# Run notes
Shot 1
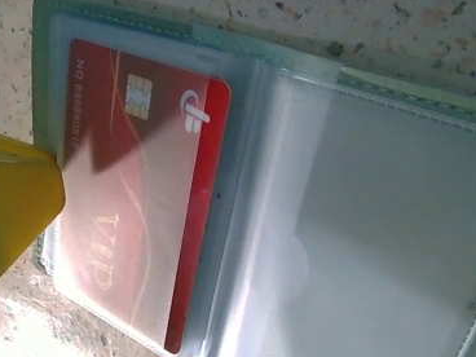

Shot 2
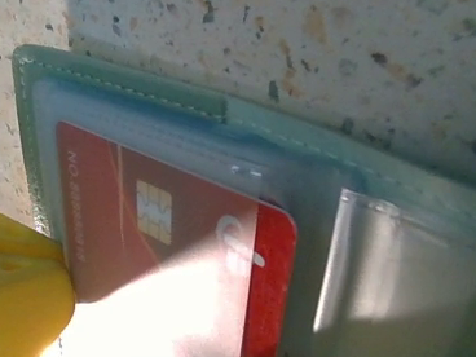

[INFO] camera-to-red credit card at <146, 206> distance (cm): 9.5
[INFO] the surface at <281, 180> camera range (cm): 7.6
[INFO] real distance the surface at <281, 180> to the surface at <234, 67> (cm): 2.1
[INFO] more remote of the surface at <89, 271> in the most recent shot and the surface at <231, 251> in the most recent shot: surface at <89, 271> in the most recent shot
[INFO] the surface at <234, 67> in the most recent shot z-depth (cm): 8.4
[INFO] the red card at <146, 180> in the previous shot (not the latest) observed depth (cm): 14.1
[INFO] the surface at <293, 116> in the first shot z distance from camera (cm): 12.1
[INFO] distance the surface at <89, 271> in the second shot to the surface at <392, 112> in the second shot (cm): 7.7
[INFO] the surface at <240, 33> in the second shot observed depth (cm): 8.1
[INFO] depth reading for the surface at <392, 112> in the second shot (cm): 7.0
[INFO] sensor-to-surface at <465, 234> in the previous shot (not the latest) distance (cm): 10.8
